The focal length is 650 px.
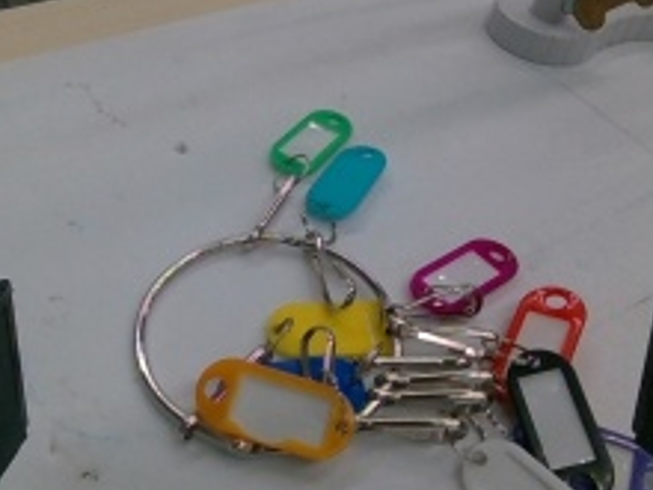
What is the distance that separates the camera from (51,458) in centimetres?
18.1

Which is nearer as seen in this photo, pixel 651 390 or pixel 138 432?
pixel 651 390

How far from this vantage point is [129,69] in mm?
307

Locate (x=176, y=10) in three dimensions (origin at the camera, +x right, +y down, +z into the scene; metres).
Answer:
(-0.085, -0.132, 0.362)

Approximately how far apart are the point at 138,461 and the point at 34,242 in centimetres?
9.7

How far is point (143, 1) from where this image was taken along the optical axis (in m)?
0.372

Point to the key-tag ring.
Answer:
(259, 319)

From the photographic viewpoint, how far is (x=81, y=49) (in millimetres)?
313

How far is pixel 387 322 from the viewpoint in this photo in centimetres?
22.0

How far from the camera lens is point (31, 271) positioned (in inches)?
8.78

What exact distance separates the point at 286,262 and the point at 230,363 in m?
0.059

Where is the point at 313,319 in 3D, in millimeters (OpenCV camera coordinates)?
(-5, 26, 221)

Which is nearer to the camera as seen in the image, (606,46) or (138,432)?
(138,432)

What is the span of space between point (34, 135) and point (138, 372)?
5.06 inches

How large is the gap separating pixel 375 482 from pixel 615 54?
0.924 ft

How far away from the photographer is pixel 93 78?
300mm

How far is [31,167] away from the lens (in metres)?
0.256

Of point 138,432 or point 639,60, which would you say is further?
point 639,60
